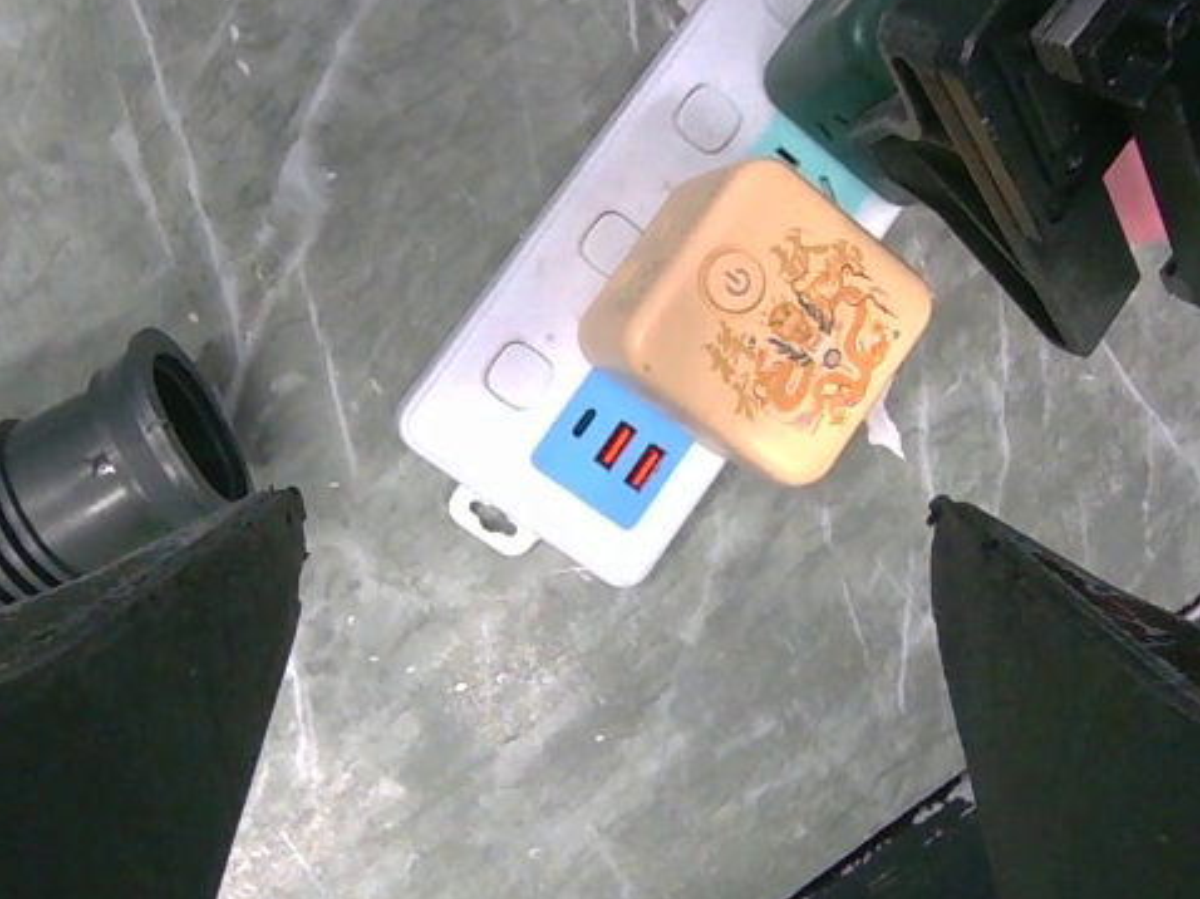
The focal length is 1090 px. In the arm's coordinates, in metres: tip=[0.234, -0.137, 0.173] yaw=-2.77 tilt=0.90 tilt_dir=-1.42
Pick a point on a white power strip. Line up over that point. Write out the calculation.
White power strip: at (493, 395)
Spot straight below the gripper: (499, 447)
Offset right in the picture ≈ -0.002 m
Offset up in the picture ≈ 0.014 m
Picture right, in the arm's axes = (cos(yaw), sin(yaw)) = (cos(-2.77), sin(-2.77)) = (-0.932, -0.363)
Picture up, in the arm's axes = (-sin(yaw), cos(yaw)) = (0.363, -0.932)
Move = offset right * picture right + offset up * picture up = -0.002 * (-0.932, -0.363) + 0.014 * (0.363, -0.932) = (0.007, -0.012) m
Goal = tip + move = (0.234, -0.137) + (0.007, -0.012) = (0.241, -0.149) m
Distance to move = sqrt(0.007^2 + (-0.012)^2) = 0.014 m
Lined up before moving (within 0.02 m)? 0.014 < 0.02, so yes
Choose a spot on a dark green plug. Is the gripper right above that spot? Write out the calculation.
Dark green plug: at (827, 74)
Spot straight below the gripper: (499, 447)
Offset right in the picture ≈ 0.072 m
Offset up in the picture ≈ 0.091 m
Picture right, in the arm's axes = (cos(yaw), sin(yaw)) = (cos(-2.77), sin(-2.77)) = (-0.932, -0.363)
Picture up, in the arm's axes = (-sin(yaw), cos(yaw)) = (0.363, -0.932)
Move = offset right * picture right + offset up * picture up = 0.072 * (-0.932, -0.363) + 0.091 * (0.363, -0.932) = (-0.034, -0.111) m
Goal = tip + move = (0.234, -0.137) + (-0.034, -0.111) = (0.200, -0.248) m
Distance to move = sqrt((-0.034)^2 + (-0.111)^2) = 0.116 m
Lined up (within 0.02 m)? 0.116 >= 0.02, so no
